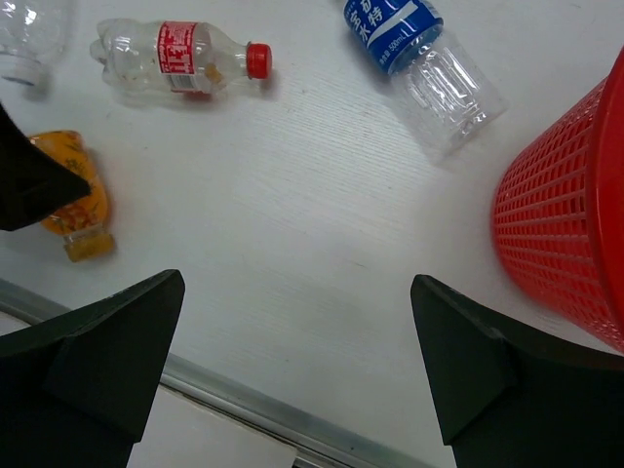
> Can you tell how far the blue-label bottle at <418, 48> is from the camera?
Looks like 34 centimeters.
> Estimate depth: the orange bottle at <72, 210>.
Roughly 35 centimeters from the viewpoint.
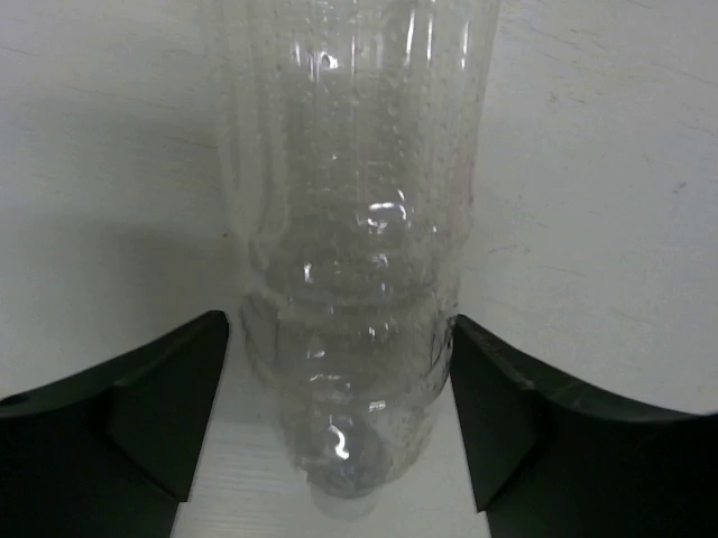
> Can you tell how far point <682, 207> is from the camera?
Looks like 16 centimeters.
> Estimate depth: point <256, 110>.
Roughly 13 centimeters from the viewpoint.
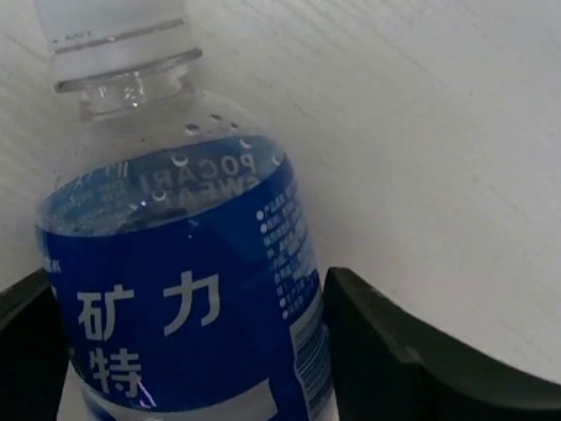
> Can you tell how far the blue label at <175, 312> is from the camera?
Looks like 11 centimeters.
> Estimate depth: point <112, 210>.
Roughly 11 centimeters from the viewpoint.
